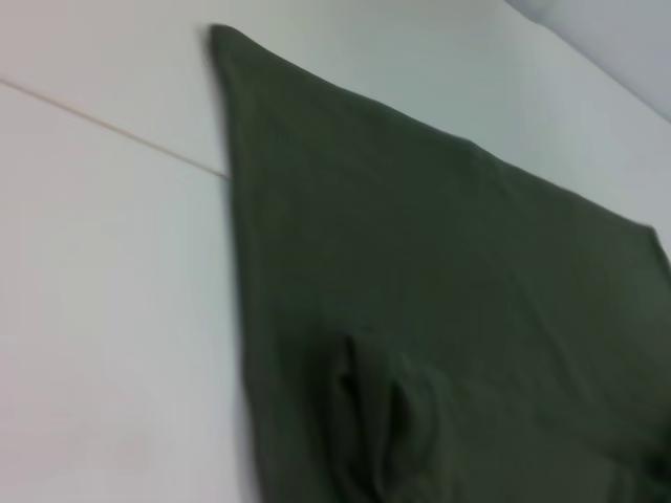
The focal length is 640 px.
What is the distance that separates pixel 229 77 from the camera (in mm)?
371

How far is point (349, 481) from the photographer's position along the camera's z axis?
260 mm

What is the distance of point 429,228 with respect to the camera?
16.18 inches

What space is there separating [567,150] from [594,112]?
0.596 ft

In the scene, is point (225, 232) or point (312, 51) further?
point (312, 51)

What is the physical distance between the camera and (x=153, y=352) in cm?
24.7

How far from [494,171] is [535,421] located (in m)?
0.225

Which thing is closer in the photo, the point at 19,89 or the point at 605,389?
the point at 19,89

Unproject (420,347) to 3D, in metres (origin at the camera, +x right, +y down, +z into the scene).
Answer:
(0.049, 0.049, 0.339)

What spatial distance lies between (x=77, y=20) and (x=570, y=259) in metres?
0.389

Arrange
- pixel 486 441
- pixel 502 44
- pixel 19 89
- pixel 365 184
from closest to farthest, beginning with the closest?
pixel 19 89 → pixel 486 441 → pixel 365 184 → pixel 502 44

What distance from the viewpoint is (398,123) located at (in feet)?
1.531

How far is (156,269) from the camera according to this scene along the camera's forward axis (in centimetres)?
27.0

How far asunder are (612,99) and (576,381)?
62.7 centimetres

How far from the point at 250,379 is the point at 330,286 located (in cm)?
7.6

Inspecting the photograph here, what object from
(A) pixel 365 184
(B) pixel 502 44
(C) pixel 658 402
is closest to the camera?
(A) pixel 365 184

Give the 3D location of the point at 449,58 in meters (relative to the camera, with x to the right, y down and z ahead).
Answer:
(0.115, -0.189, 0.611)

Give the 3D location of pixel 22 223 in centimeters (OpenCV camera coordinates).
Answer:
(-11.6, -1.2, 24.5)

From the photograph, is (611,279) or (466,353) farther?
(611,279)

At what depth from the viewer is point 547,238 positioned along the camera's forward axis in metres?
0.507

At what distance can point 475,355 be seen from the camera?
36.4cm

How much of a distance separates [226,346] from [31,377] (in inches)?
3.07

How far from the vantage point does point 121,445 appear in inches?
8.64
